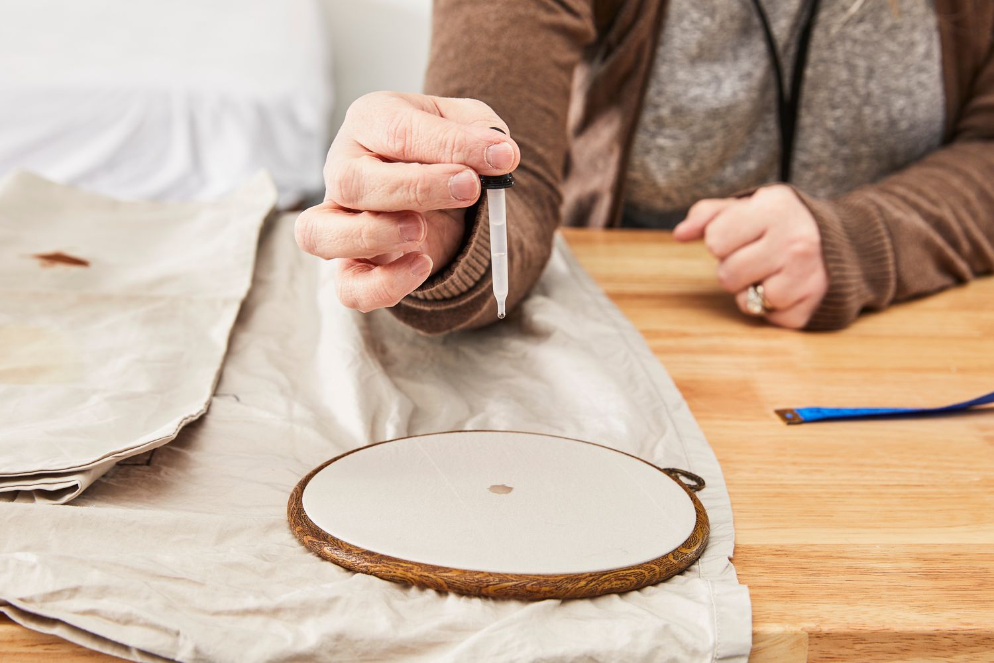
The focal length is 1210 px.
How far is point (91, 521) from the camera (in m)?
0.599
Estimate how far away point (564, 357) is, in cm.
82.6
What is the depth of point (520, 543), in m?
0.593
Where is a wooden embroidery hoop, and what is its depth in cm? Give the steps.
Pixel: (502, 579)
Edge pixels: (293, 532), (699, 555)
Size in the image = sqrt((699 - 293)^2 + (555 - 532)^2) = 407 px
Actual size: about 19.5 cm
Depth = focal length * actual size / size in the image = 1210 * 19.5 / 407 = 58.0 cm
